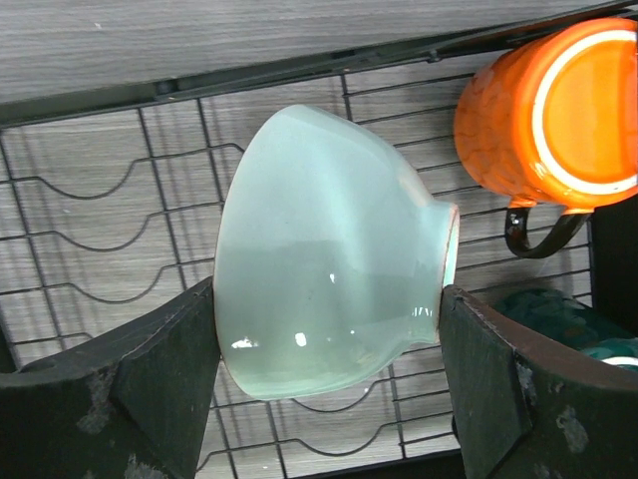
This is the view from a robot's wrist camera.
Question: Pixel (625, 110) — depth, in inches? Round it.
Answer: 7 inches

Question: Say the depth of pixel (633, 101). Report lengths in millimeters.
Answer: 182 millimeters

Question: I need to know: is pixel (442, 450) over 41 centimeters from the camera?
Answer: Nope

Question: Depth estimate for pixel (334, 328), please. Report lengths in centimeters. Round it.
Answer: 12 centimeters

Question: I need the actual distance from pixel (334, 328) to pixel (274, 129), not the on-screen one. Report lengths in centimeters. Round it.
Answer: 7 centimeters

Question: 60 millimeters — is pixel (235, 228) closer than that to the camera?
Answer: Nope

